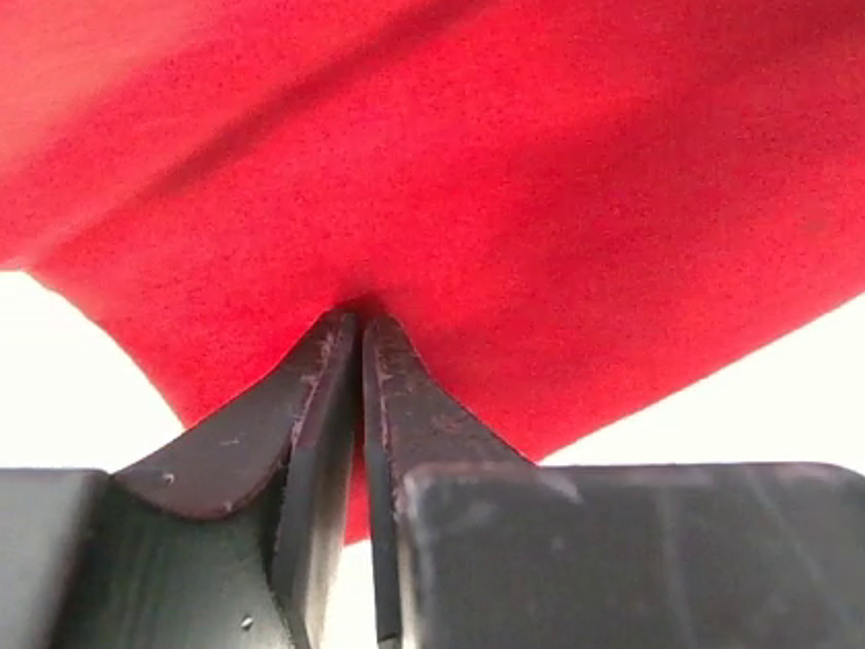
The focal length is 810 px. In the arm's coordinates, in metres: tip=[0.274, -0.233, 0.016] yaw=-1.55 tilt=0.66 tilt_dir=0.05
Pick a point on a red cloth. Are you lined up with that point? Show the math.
Red cloth: at (587, 54)
Where the gripper would land if lowered straight down: (353, 330)
Gap right in the picture ~ 0.038 m
Gap up in the picture ~ 0.049 m
Picture right, in the arm's axes = (cos(yaw), sin(yaw)) = (cos(-1.55), sin(-1.55)) = (0.021, -1.000)
Picture up, in the arm's axes = (-sin(yaw), cos(yaw)) = (1.000, 0.021)
Move = gap right * picture right + gap up * picture up = 0.038 * (0.021, -1.000) + 0.049 * (1.000, 0.021) = (0.050, -0.037) m
New position = tip + move = (0.274, -0.233) + (0.050, -0.037) = (0.324, -0.270) m
Length of the move = sqrt(0.050**2 + (-0.037)**2) = 0.062 m
Lined up (within 0.02 m)? 0.062 >= 0.02, so no
